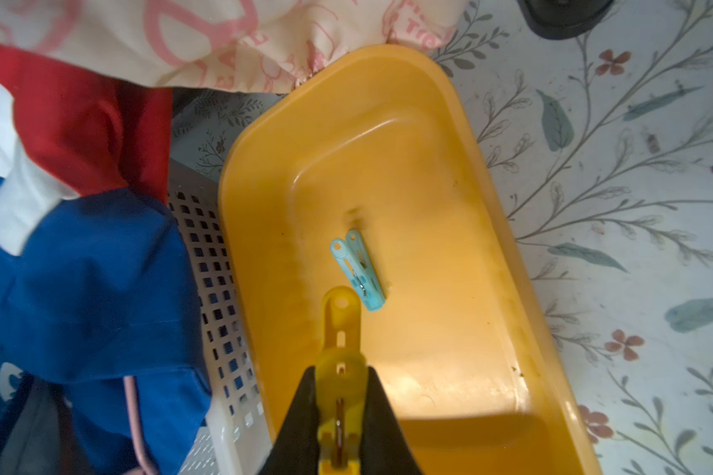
Input: Given the wrist camera frame, should the end effector be moved up or down to point directly at the yellow plastic clothespin at (341, 368)?
Output: up
Input: Side offset from my fingertips to the blue cloth at (94, 317) in inches?
Output: 4.4 to the left
Input: The light-blue clothespin at (349, 251) closer than 3.3 inches to the fingertips? Yes or no?
Output: no
Input: How deep is the blue cloth at (94, 317) relative to the fingertips, in the gripper's pointing direction in inches? Number only.
Output: 1.2
